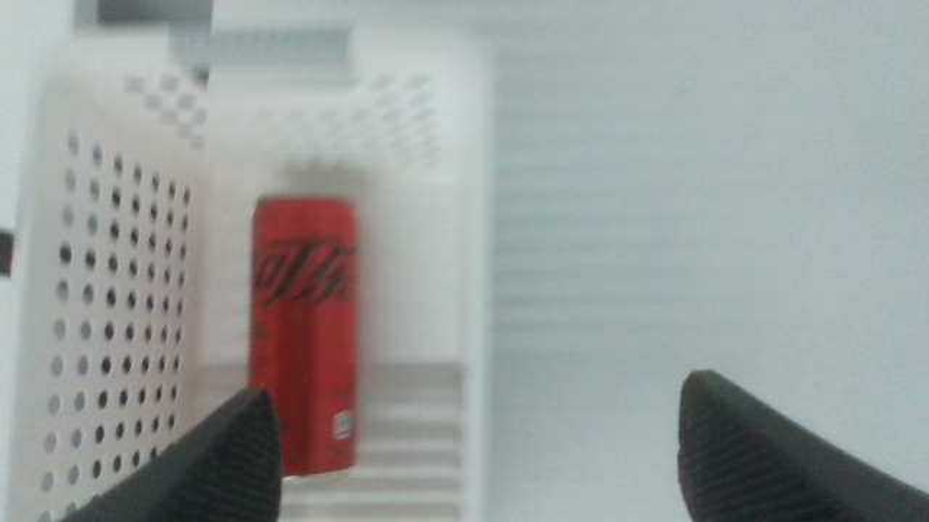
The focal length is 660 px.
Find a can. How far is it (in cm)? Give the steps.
Location: (304, 341)
Endpoints: (302, 475), (305, 198)
Size in the image = √((305 − 302)² + (475 − 198)²) = 277 px
Physical size ≈ 12.6 cm
Depth = focal length × physical size ÷ size in the image = 660 × 12.6 ÷ 277 = 30.0 cm
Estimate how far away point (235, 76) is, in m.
0.276
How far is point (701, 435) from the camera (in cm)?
11.0
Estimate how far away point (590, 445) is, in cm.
37.1
